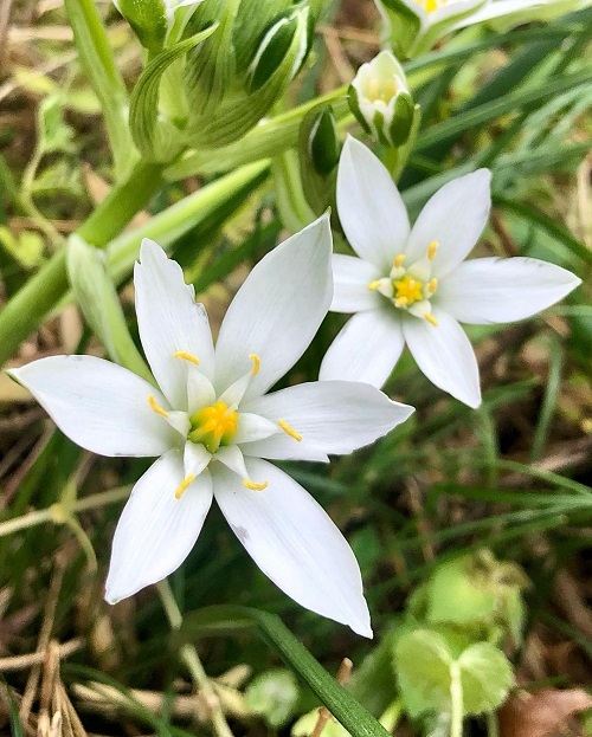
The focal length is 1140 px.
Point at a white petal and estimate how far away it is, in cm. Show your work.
Location: (277, 310)
Edges: (220, 390), (327, 218)
Size in pixels = sqrt((327 - 220)^2 + (390 - 218)^2) = 203 px
True size ≈ 2.0 cm
Distance = focal length * true size / size in pixels = 1140 * 2.0 / 203 = 11.2 cm
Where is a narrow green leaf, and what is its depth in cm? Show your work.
Location: (102, 304)
Edges: (71, 236), (147, 380)
Size in pixels = sqrt((147 - 71)^2 + (380 - 236)^2) = 163 px
True size ≈ 1.7 cm
Distance = focal length * true size / size in pixels = 1140 * 1.7 / 163 = 11.9 cm
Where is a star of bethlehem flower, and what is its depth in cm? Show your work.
Location: (226, 426)
Edges: (152, 241), (301, 603)
Size in pixels = sqrt((301 - 152)^2 + (603 - 241)^2) = 391 px
True size ≈ 3.8 cm
Distance = focal length * true size / size in pixels = 1140 * 3.8 / 391 = 11.1 cm
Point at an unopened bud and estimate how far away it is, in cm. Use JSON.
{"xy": [383, 99], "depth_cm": 12.5}
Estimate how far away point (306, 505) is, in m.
0.11
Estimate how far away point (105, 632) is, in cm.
14.1
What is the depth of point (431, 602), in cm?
14.4
